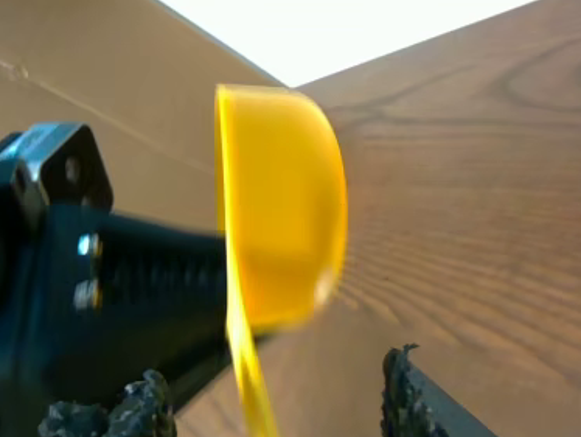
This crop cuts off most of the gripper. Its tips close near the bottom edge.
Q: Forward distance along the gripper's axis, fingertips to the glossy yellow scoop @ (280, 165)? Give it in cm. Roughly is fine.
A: 5 centimeters.
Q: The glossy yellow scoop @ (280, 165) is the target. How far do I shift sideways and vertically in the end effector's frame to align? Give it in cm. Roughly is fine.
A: 1 centimeter right, 3 centimeters up.
